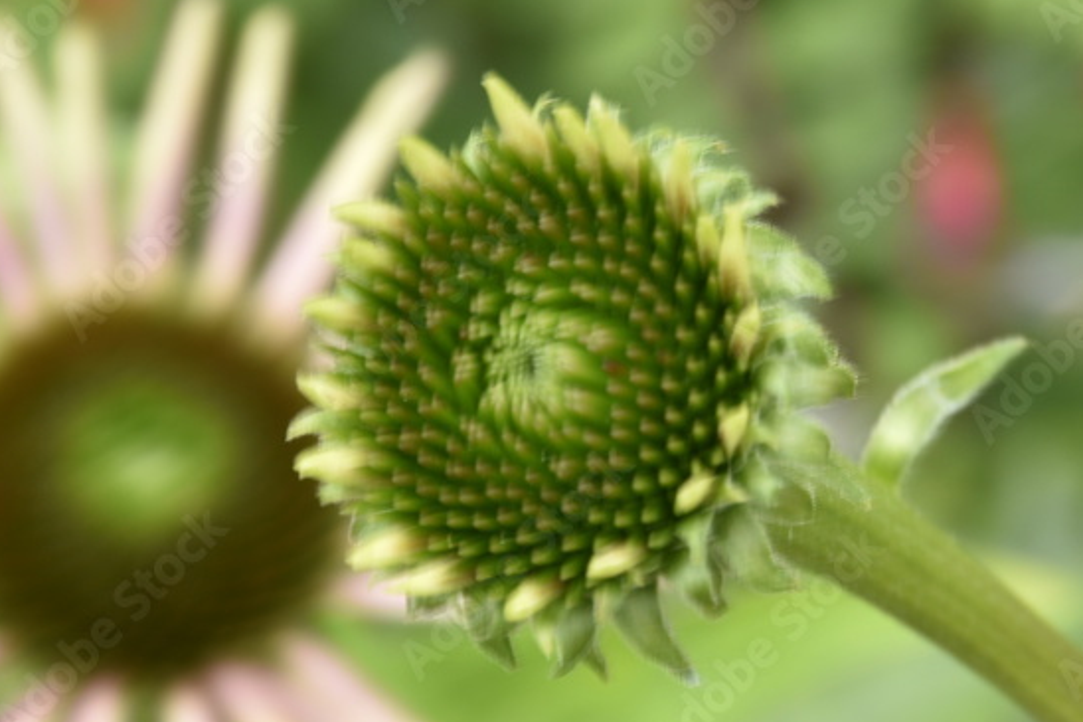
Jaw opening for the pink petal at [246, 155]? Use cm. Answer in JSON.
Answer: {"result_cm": 0.4}
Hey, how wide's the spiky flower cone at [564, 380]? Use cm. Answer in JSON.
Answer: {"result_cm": 2.7}
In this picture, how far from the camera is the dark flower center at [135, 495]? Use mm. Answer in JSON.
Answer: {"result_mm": 223}
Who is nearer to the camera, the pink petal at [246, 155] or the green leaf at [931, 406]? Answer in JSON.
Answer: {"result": "green leaf"}
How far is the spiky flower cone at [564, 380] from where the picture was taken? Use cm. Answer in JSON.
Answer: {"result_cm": 14.9}
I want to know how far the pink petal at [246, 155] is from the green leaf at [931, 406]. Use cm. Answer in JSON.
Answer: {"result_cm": 9.3}
